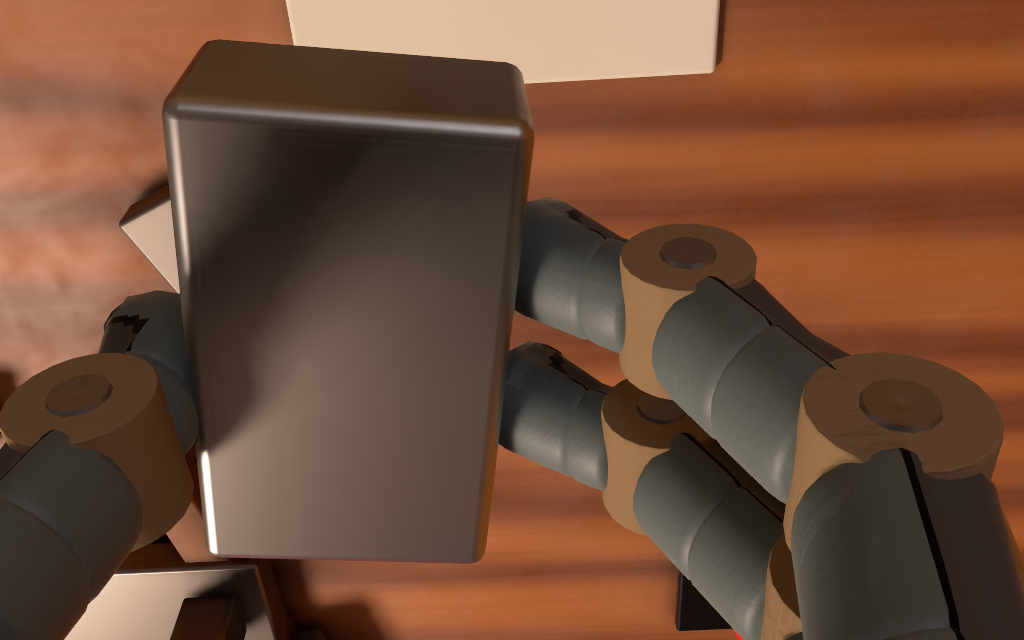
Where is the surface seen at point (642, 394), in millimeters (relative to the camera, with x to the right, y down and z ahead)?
(15, 8, 109)

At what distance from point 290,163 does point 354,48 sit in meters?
0.24

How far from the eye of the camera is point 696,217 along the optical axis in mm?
358

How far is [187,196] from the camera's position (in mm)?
92

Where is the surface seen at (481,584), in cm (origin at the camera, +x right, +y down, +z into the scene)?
(-1.5, 12.9, 47.0)

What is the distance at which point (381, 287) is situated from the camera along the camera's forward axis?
0.325 ft

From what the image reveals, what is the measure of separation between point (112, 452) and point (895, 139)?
313 millimetres

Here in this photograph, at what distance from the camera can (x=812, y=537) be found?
0.07 metres

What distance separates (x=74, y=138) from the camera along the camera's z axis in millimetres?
338

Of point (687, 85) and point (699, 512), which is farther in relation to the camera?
point (687, 85)

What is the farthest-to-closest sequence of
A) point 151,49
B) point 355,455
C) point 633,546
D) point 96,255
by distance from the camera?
point 633,546
point 96,255
point 151,49
point 355,455

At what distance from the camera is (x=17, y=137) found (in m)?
0.34

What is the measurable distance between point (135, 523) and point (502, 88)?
57 mm

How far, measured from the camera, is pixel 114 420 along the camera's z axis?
0.09 meters

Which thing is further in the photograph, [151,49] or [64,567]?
[151,49]

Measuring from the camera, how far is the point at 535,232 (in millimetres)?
104

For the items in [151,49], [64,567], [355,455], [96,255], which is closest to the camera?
[64,567]

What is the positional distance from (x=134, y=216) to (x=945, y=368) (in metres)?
0.31

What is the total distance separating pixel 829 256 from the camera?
36.8 cm

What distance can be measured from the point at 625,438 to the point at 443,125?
3.8cm

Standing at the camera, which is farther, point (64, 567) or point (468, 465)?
point (468, 465)

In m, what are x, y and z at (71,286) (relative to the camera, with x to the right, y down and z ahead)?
(-0.170, -0.013, 0.372)

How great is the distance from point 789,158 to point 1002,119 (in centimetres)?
7.4
